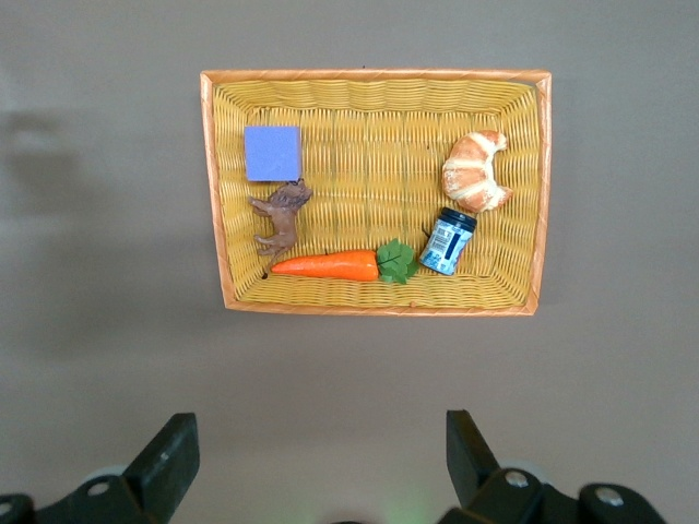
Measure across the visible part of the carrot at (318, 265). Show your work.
True span ≈ 13.5 cm
Edge pixels: (274, 265), (377, 265)
Span in the image = 377 - 274 = 103 px
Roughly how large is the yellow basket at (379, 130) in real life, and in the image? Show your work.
True span ≈ 39.1 cm
Edge pixels: (211, 191), (549, 193)
Span in the image = √((549 - 211)² + (193 - 191)²) = 338 px
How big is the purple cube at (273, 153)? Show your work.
True span ≈ 6.3 cm
Edge pixels: (245, 153), (300, 153)
Span in the image = 300 - 245 = 55 px
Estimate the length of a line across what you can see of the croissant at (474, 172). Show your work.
True span ≈ 9.2 cm
Edge pixels: (471, 134), (479, 211)
Span in the image = √((479 - 471)² + (211 - 134)²) = 77 px
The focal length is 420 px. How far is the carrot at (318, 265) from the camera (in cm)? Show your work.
Distance = focal length × true span / span in the image = 420 × 13.5 / 103 = 55.0 cm
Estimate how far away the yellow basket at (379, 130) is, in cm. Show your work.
Distance = focal length × true span / span in the image = 420 × 39.1 / 338 = 48.6 cm
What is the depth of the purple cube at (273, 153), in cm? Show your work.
Distance = focal length × true span / span in the image = 420 × 6.3 / 55 = 48.1 cm
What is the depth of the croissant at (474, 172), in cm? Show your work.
Distance = focal length × true span / span in the image = 420 × 9.2 / 77 = 50.2 cm
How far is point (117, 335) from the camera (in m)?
0.61
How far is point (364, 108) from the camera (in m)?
0.52
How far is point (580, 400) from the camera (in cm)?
61.0
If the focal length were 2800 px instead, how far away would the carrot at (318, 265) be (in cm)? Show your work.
Distance = focal length × true span / span in the image = 2800 × 13.5 / 103 = 367.0 cm
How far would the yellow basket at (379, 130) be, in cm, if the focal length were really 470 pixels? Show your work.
Distance = focal length × true span / span in the image = 470 × 39.1 / 338 = 54.4 cm
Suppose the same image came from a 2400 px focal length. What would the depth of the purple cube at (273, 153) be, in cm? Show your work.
Distance = focal length × true span / span in the image = 2400 × 6.3 / 55 = 274.9 cm
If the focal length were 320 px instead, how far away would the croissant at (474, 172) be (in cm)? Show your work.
Distance = focal length × true span / span in the image = 320 × 9.2 / 77 = 38.2 cm
